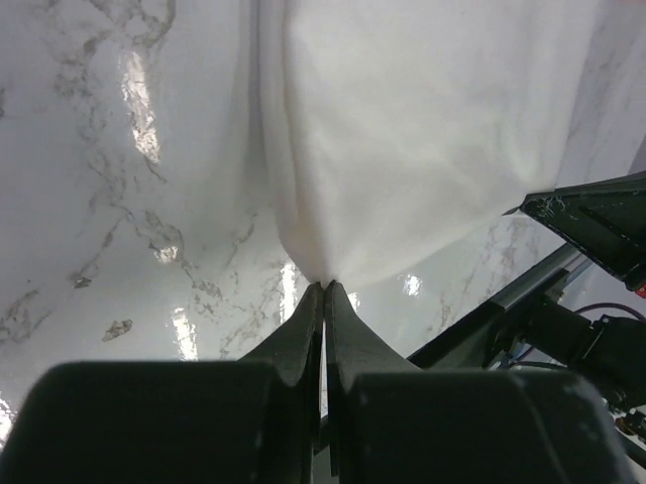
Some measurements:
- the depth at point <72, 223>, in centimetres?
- 11.7 centimetres.
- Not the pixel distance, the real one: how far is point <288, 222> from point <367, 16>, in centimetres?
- 8.7 centimetres.
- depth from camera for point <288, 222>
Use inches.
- 6.4 inches.
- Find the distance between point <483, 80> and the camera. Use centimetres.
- 22.1 centimetres.
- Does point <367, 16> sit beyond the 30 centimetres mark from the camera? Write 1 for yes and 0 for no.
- 0
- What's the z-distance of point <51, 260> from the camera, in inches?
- 4.6 inches.
